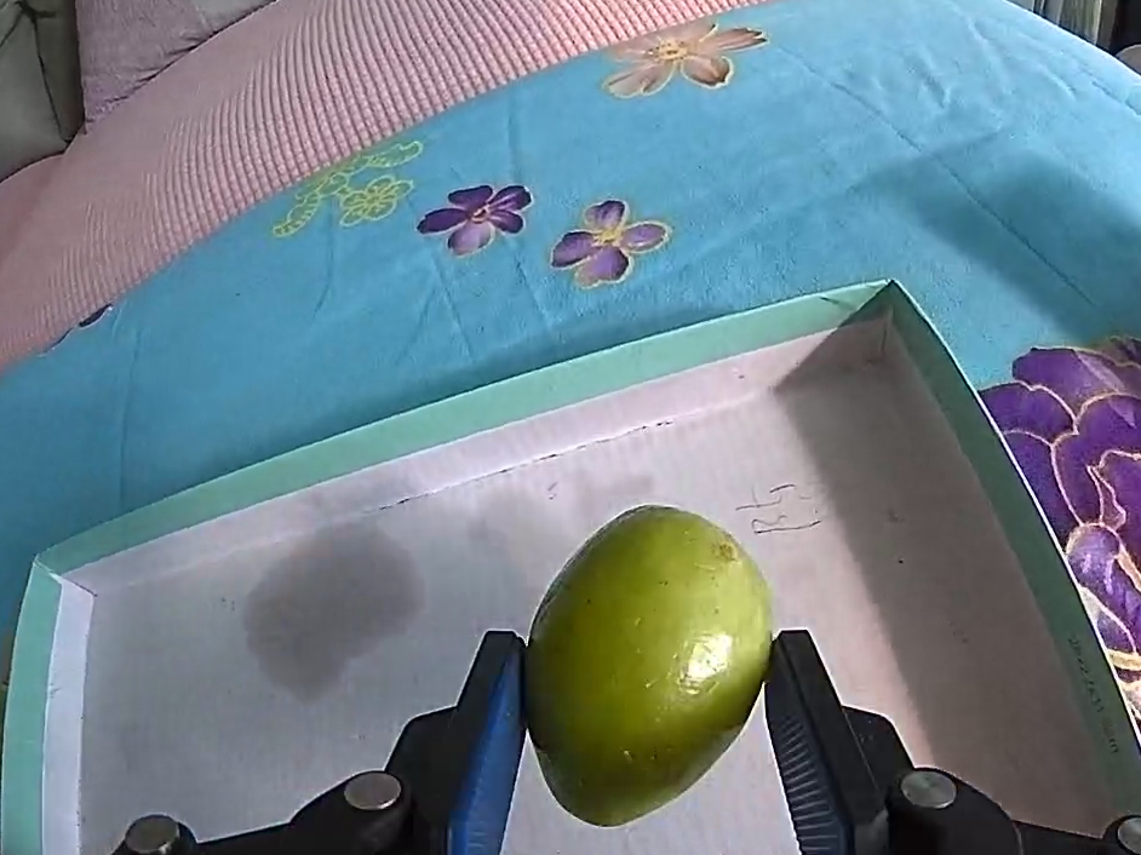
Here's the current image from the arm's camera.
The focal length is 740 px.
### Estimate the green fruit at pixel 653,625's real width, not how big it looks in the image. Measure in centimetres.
4 cm

